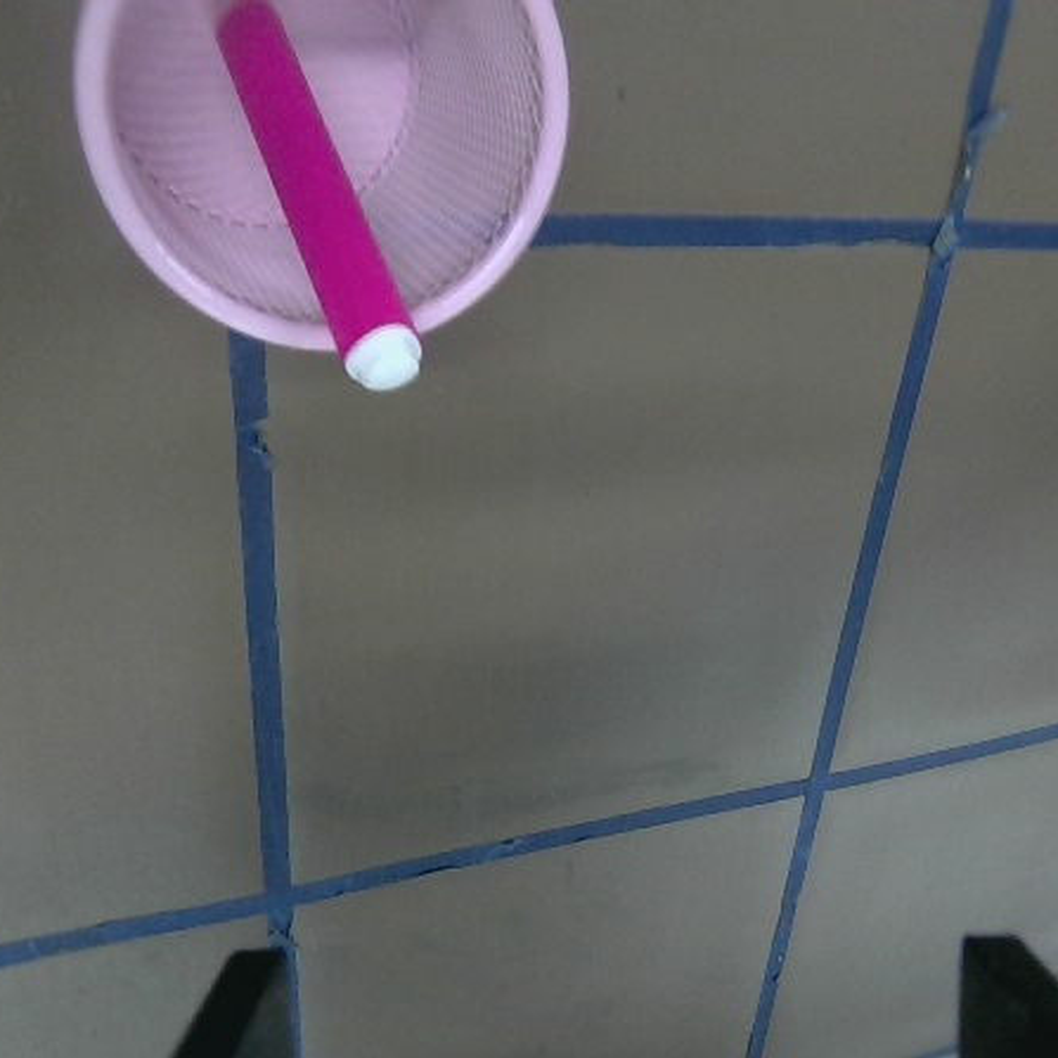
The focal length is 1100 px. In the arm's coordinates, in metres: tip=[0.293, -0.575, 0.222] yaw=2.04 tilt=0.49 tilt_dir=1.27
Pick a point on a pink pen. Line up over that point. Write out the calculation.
Pink pen: at (377, 342)
Going straight down, the gripper lands at: (325, 482)
Offset right in the picture: about -0.007 m (as if seen from straight overhead; perspective puts the point's pixel right of the landing spot)
Offset up in the picture: about 0.072 m
Picture right, in the arm's axes = (cos(yaw), sin(yaw)) = (cos(2.04), sin(2.04)) = (-0.452, 0.892)
Picture up, in the arm's axes = (-sin(yaw), cos(yaw)) = (-0.892, -0.452)
Move = offset right * picture right + offset up * picture up = -0.007 * (-0.452, 0.892) + 0.072 * (-0.892, -0.452) = (-0.061, -0.039) m
Target = tip + move = (0.293, -0.575) + (-0.061, -0.039) = (0.232, -0.614) m
Length of the move = sqrt((-0.061)^2 + (-0.039)^2) = 0.072 m
Lined up before moving (within 0.02 m)? 0.072 >= 0.02, so no
